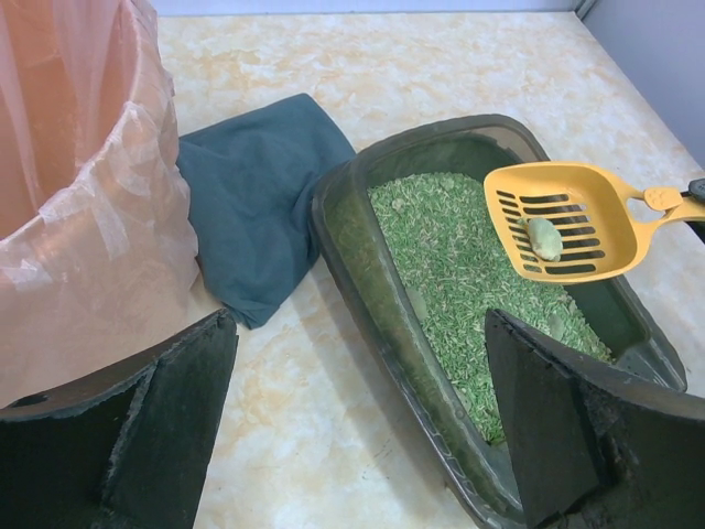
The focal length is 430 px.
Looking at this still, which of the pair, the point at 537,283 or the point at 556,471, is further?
the point at 537,283

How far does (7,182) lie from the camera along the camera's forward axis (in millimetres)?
274

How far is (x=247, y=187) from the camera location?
0.398 meters

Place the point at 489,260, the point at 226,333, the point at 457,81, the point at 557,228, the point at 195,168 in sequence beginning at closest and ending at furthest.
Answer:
the point at 226,333 < the point at 557,228 < the point at 195,168 < the point at 489,260 < the point at 457,81

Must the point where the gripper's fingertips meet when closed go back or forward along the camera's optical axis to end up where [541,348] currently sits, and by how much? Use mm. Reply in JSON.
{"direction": "back", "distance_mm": 45}

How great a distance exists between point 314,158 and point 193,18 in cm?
28.1

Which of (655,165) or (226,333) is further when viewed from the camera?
(655,165)

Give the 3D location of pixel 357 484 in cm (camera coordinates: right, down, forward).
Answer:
(0.0, 17.8, 34.7)

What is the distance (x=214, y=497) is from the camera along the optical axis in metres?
0.320

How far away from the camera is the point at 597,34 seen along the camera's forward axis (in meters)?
0.816

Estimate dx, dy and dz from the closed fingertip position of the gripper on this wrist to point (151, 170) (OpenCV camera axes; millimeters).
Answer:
(-84, -57, 22)

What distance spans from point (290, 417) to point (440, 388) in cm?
13.1

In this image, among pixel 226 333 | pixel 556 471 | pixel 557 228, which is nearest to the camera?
pixel 556 471

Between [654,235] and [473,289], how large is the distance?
1.092 ft

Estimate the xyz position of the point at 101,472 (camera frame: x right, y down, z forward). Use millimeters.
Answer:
(-44, 36, 74)

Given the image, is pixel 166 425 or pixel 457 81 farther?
pixel 457 81

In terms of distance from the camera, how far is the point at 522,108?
62.8 centimetres

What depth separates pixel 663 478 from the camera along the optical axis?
6.1 cm

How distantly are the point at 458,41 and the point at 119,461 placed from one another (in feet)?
2.405

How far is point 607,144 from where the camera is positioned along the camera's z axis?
0.639 metres

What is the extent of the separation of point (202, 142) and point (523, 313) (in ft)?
1.141

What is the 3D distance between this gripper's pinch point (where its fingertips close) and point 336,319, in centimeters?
26.2

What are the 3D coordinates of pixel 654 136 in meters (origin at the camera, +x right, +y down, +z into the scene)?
(0.475, -0.207, 0.681)

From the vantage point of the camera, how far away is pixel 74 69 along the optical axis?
0.228 metres

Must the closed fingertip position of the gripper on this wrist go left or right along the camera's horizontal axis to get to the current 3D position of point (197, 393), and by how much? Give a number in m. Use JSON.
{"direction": "left", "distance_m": 0.044}

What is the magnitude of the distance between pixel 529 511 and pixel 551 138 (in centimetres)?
60.6

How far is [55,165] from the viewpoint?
28.1cm
